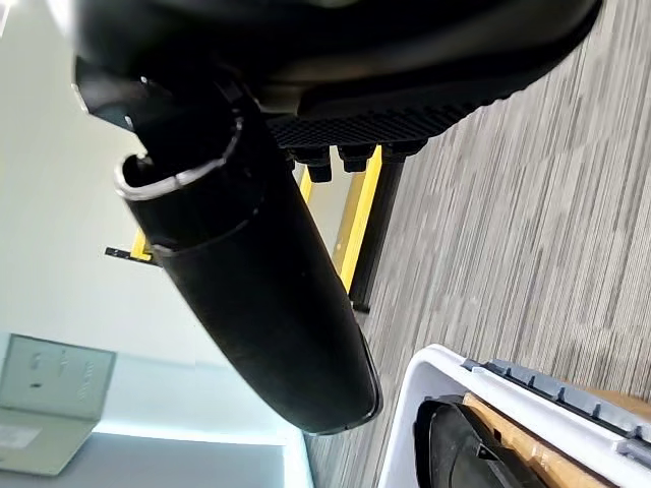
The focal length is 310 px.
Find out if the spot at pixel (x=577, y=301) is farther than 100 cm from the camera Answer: Nope.
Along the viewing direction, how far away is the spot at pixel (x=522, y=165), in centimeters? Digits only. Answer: 93.0
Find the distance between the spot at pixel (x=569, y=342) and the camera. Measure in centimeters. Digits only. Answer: 67.2
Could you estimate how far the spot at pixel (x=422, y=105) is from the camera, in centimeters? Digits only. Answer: 6.4
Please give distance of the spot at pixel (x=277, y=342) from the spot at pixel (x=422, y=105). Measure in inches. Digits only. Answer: 2.4
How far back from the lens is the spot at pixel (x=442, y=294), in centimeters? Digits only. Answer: 115.3
